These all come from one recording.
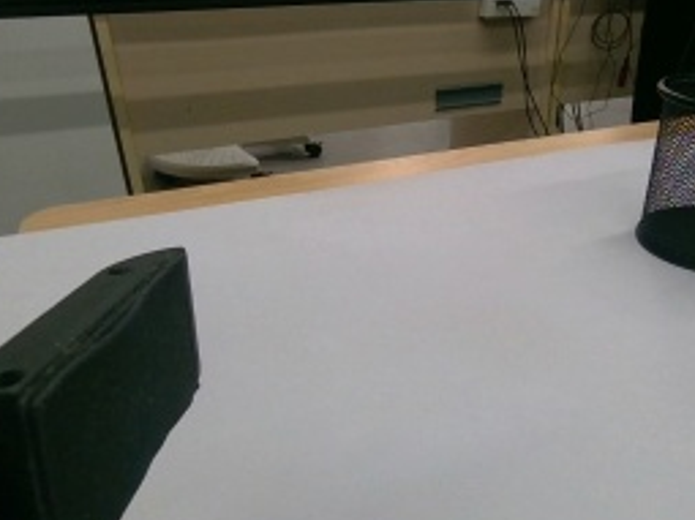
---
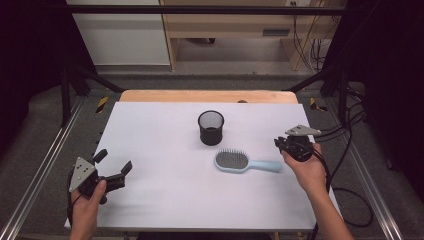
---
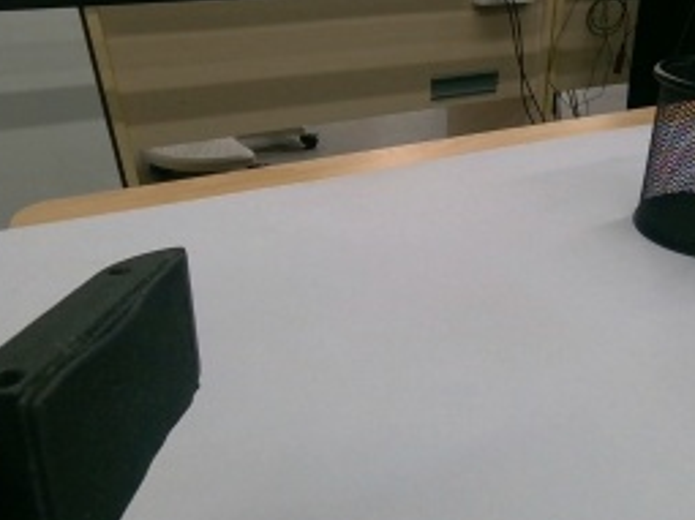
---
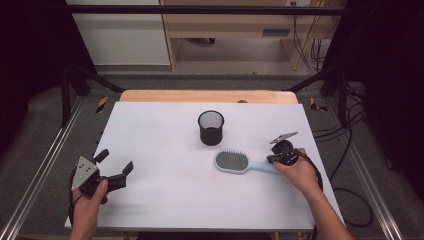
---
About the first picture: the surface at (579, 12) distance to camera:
1.58 metres
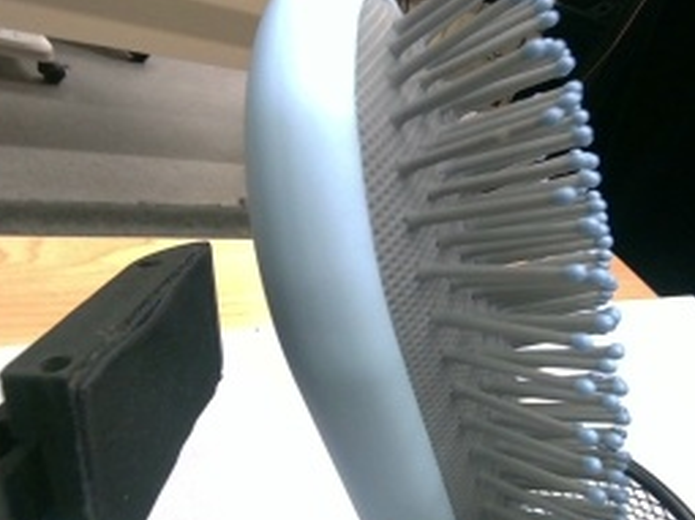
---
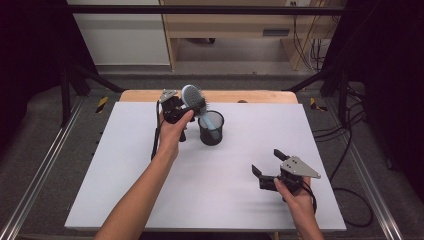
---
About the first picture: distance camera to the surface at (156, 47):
1.33 metres
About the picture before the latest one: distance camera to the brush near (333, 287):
0.06 metres
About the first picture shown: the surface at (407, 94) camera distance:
1.57 metres
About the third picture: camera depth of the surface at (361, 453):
0.22 metres
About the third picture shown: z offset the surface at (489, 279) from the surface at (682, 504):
0.13 metres
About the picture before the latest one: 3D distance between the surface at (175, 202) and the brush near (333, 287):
1.42 metres
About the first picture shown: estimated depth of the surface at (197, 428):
0.24 metres
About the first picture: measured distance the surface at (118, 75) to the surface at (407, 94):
0.70 metres
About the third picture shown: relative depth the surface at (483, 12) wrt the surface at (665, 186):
1.19 metres
